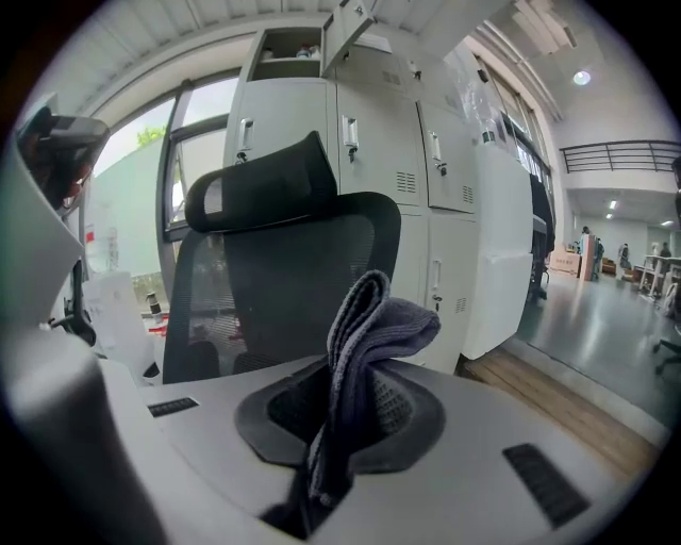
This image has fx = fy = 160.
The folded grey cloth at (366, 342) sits 86 millimetres from the camera.
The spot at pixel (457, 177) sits 482 millimetres from the camera.
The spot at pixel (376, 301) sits 92 millimetres from the camera.
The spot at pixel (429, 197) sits 472 millimetres from the camera.
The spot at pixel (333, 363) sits 88 millimetres from the camera.
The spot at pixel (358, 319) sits 88 millimetres from the camera.
